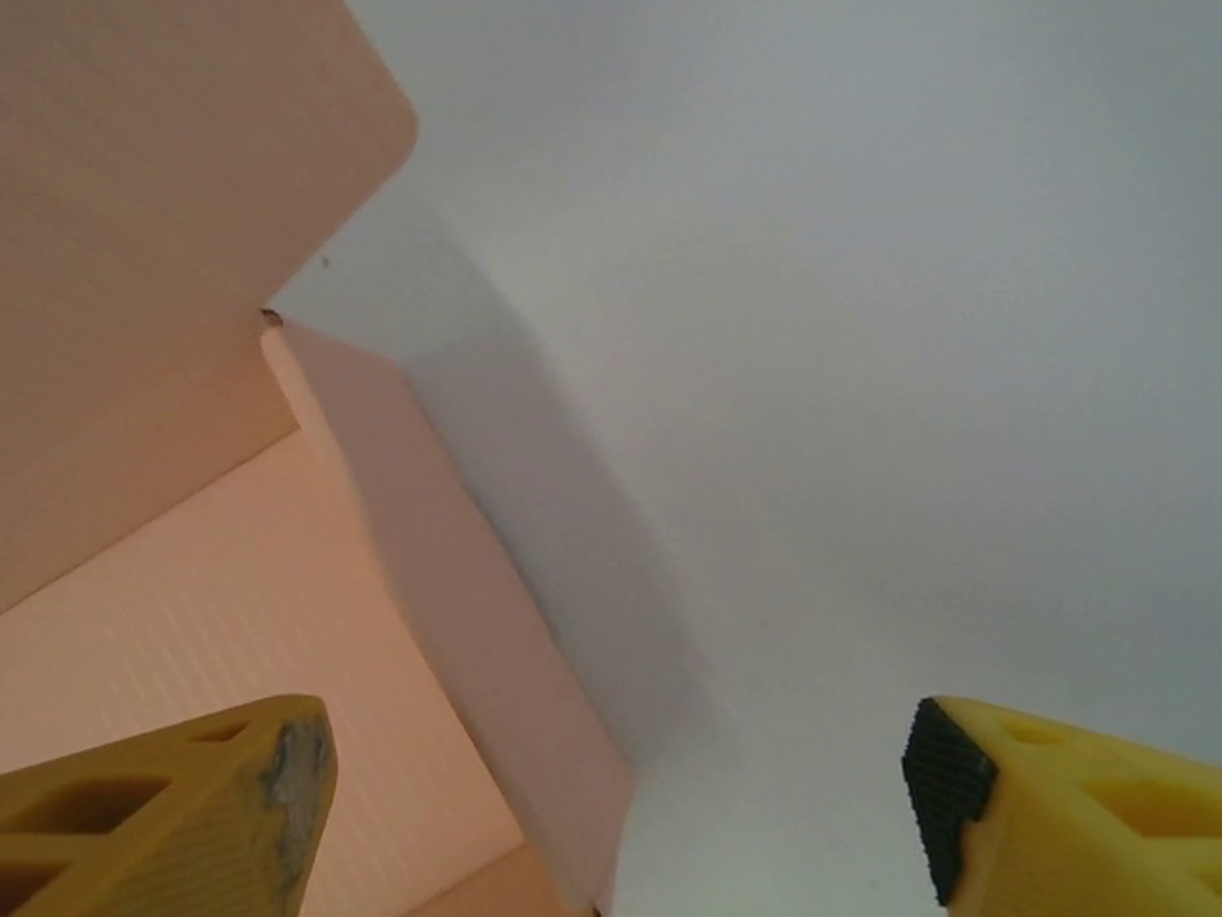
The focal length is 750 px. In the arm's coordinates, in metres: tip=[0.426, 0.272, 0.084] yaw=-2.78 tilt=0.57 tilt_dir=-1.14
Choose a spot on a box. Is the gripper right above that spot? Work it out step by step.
Box: at (239, 514)
Going straight down, the gripper lands at: (635, 663)
Error right in the picture ≈ -0.086 m
Error up in the picture ≈ 0.032 m
Picture right, in the arm's axes = (cos(yaw), sin(yaw)) = (cos(-2.78), sin(-2.78)) = (-0.935, -0.354)
Picture up, in the arm's axes = (-sin(yaw), cos(yaw)) = (0.354, -0.935)
Move = error right × picture right + error up × picture up = -0.086 × (-0.935, -0.354) + 0.032 × (0.354, -0.935) = (0.092, 0.001) m
Goal = tip + move = (0.426, 0.272) + (0.092, 0.001) = (0.518, 0.273) m
Length of the move = √(0.092² + 0.001²) = 0.092 m
Lined up (within 0.02 m)? 0.092 ≥ 0.02, so no
